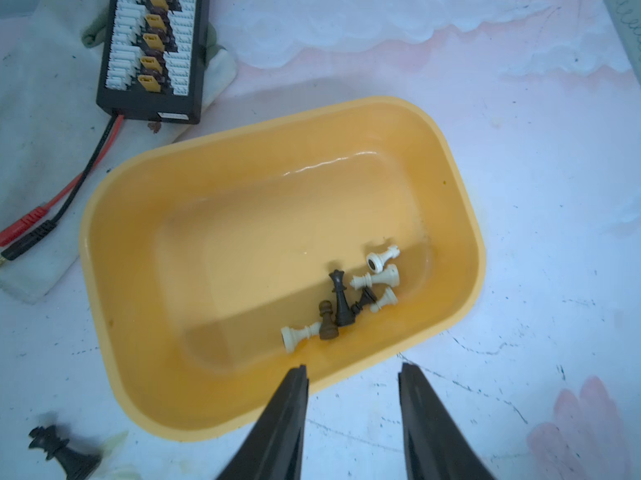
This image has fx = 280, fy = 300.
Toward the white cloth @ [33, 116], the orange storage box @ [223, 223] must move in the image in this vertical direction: up.
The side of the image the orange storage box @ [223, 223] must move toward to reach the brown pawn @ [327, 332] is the right.
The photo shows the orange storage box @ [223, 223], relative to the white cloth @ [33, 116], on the right.
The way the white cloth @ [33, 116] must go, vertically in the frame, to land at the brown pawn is down.
